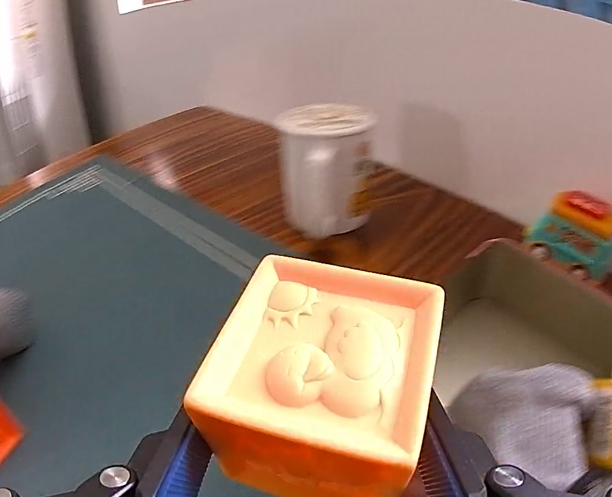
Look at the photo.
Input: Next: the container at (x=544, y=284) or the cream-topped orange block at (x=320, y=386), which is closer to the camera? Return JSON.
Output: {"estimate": "cream-topped orange block"}
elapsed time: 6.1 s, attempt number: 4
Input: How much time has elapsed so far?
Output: The elapsed time is 6.1 s.
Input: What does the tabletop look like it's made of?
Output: Dark, glossy wood
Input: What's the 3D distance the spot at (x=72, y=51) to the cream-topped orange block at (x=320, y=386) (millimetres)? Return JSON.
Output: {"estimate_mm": 1432}
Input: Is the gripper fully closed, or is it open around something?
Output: Open around a block
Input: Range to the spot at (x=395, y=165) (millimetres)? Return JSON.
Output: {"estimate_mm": 497}
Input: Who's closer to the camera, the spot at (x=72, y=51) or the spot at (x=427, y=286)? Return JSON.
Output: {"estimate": "spot at (x=427, y=286)"}
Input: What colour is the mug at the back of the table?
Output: White
